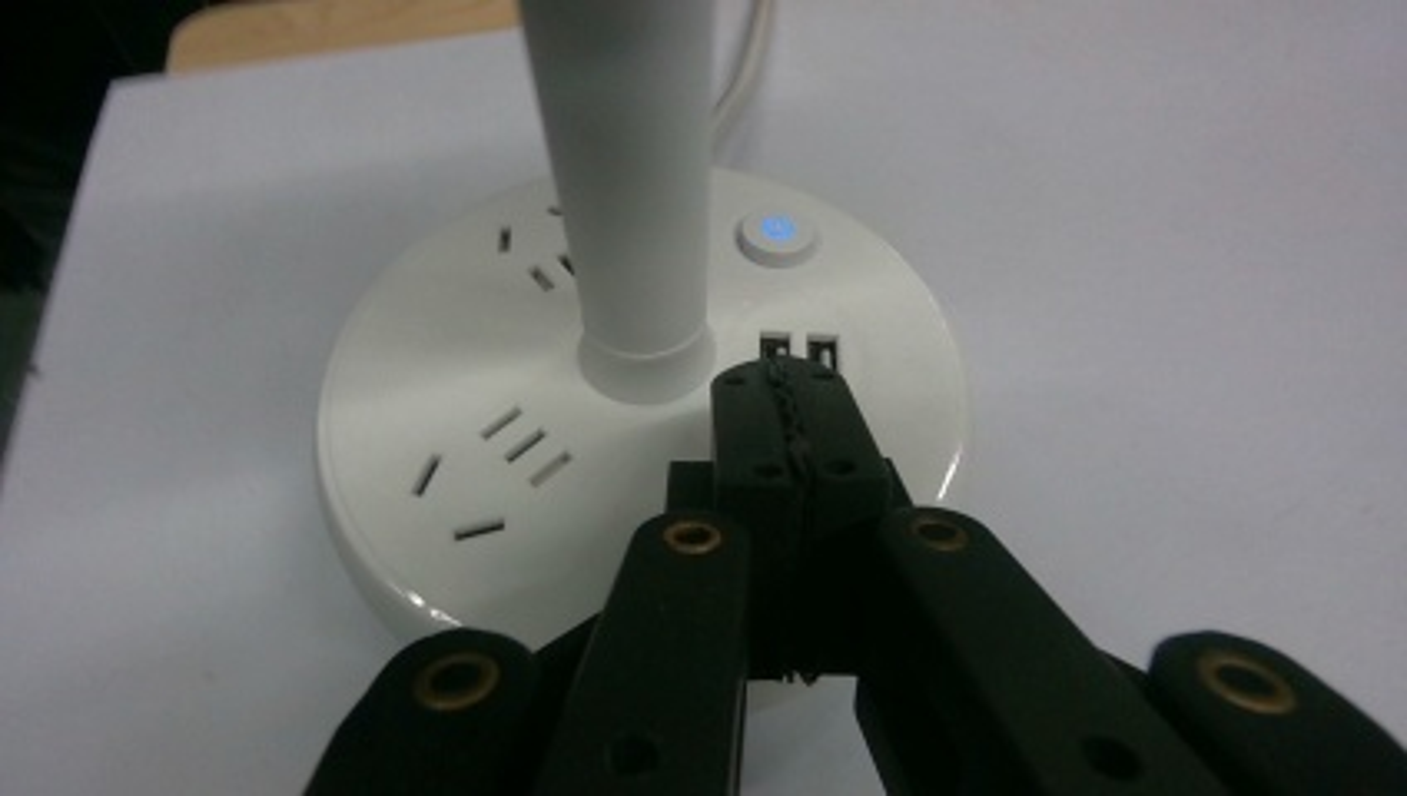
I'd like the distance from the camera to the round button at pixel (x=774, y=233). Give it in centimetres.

14.7 centimetres

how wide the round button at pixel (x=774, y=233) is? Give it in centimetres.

1.6 centimetres

